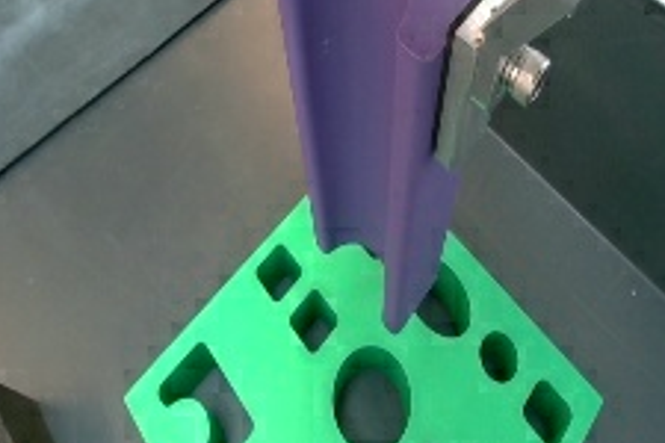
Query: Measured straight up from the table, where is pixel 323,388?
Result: 2.0 inches
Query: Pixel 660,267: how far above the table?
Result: 0.8 inches
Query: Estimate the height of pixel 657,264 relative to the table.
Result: 0.7 inches
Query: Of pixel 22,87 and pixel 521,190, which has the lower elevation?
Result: pixel 521,190
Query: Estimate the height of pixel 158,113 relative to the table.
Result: 0.0 inches
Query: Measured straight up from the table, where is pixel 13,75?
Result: 1.5 inches
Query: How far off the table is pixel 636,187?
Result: 2.5 inches
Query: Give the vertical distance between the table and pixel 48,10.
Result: 2.2 inches
